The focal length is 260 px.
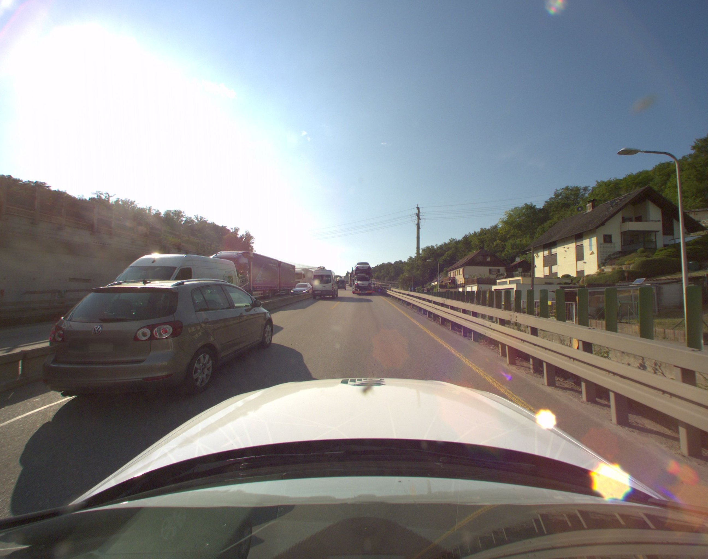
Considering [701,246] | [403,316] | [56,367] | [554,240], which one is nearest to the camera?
[56,367]

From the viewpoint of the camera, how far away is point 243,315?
16.2ft

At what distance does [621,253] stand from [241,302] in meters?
41.6

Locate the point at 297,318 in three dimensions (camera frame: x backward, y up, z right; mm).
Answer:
(-11417, -1708, -2657)

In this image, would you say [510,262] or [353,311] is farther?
[510,262]

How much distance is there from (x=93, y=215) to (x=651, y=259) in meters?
45.3

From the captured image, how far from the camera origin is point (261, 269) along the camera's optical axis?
77.5 feet

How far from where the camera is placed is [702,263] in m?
24.9

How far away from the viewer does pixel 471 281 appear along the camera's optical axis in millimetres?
50173

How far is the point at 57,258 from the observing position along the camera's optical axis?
47.1ft

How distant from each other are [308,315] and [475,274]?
148 ft

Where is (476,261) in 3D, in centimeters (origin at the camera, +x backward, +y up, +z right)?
(-5768, 353, 2562)

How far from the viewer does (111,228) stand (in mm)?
16252

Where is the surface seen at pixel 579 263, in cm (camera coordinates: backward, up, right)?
(-3417, 182, 2841)

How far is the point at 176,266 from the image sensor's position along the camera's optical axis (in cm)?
902

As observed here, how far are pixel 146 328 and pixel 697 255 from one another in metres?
41.5

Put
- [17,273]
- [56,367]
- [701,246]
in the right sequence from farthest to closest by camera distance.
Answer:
[701,246] → [17,273] → [56,367]

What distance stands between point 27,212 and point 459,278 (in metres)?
62.3

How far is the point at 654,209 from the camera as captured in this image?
31382mm

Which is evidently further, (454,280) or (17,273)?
(454,280)

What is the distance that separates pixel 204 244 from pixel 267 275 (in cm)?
736

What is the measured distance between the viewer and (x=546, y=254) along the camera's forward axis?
134 feet

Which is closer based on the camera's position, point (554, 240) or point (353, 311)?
point (353, 311)
